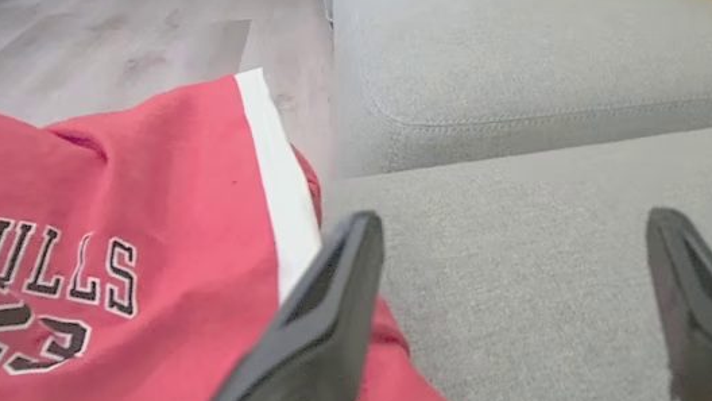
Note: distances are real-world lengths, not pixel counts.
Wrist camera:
The distance separating the spot at pixel (x=544, y=34) and the spot at pixel (x=28, y=151) is roughly 57.4cm.
From the viewpoint of this photo, the spot at pixel (x=232, y=159) is 28.1cm away.
The spot at pixel (x=28, y=151) has a depth from the camera of 24.7cm.
